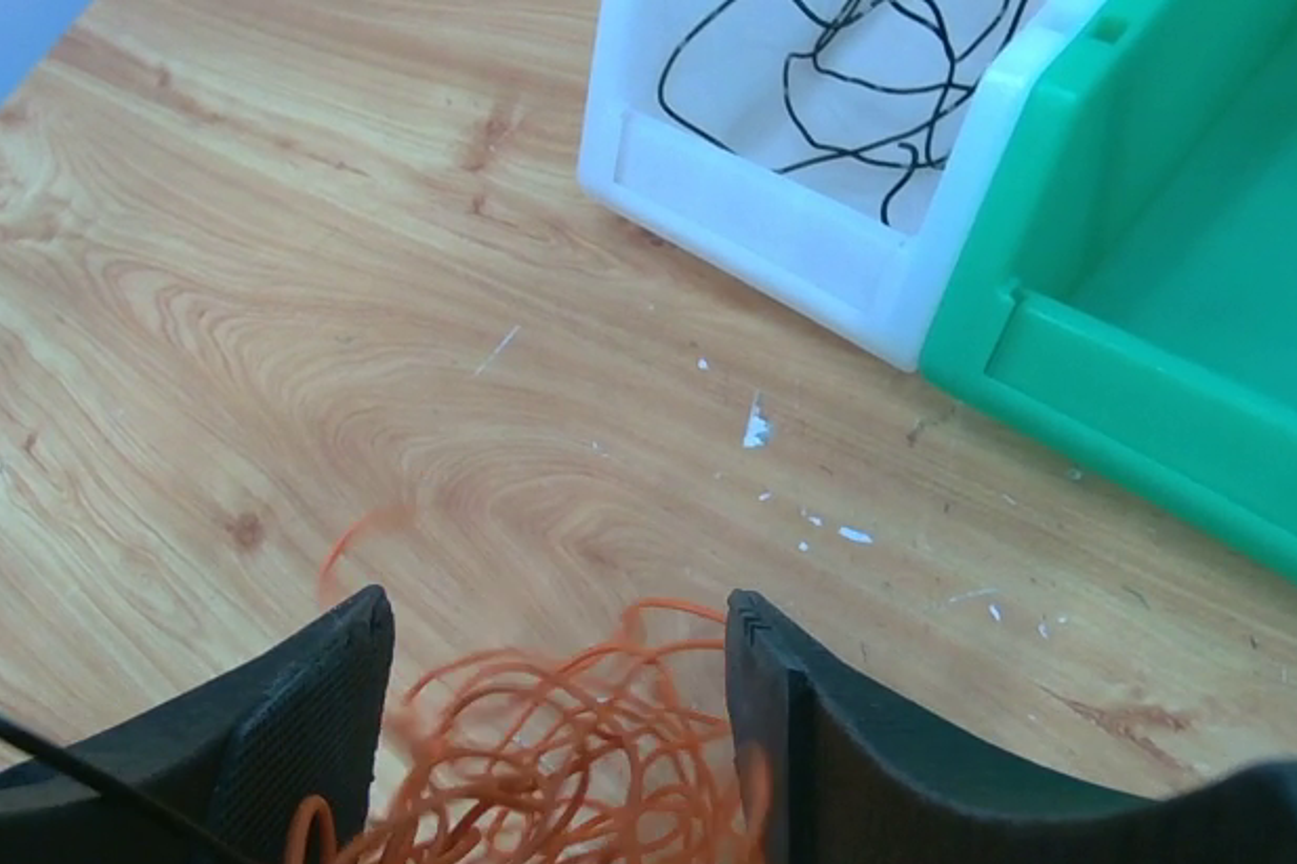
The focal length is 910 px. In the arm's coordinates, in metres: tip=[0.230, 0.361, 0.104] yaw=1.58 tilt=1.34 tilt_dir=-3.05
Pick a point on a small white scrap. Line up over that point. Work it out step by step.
Small white scrap: at (757, 432)
Spot straight below the gripper: (696, 731)
Offset right in the picture ≈ 0.022 m
Offset up in the picture ≈ 0.082 m
Picture right, in the arm's axes = (cos(yaw), sin(yaw)) = (cos(1.58), sin(1.58)) = (-0.009, 1.000)
Picture up, in the arm's axes = (-sin(yaw), cos(yaw)) = (-1.000, -0.009)
Move = offset right · picture right + offset up · picture up = 0.022 · (-0.009, 1.000) + 0.082 · (-1.000, -0.009) = (-0.082, 0.021) m
Goal = tip + move = (0.230, 0.361) + (-0.082, 0.021) = (0.148, 0.382) m
Distance to move = √((-0.082)² + 0.021²) = 0.085 m
Lined up before moving (within 0.02 m)? 0.085 ≥ 0.02, so no
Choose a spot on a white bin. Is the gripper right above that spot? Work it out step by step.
White bin: at (787, 230)
Spot straight below the gripper: (696, 731)
Offset right in the picture ≈ 0.039 m
Offset up in the picture ≈ 0.115 m
Picture right, in the arm's axes = (cos(yaw), sin(yaw)) = (cos(1.58), sin(1.58)) = (-0.009, 1.000)
Picture up, in the arm's axes = (-sin(yaw), cos(yaw)) = (-1.000, -0.009)
Move = offset right · picture right + offset up · picture up = 0.039 · (-0.009, 1.000) + 0.115 · (-1.000, -0.009) = (-0.115, 0.038) m
Goal = tip + move = (0.230, 0.361) + (-0.115, 0.038) = (0.115, 0.399) m
Distance to move = √((-0.115)² + 0.038²) = 0.121 m
Lined up (within 0.02 m)? 0.121 ≥ 0.02, so no
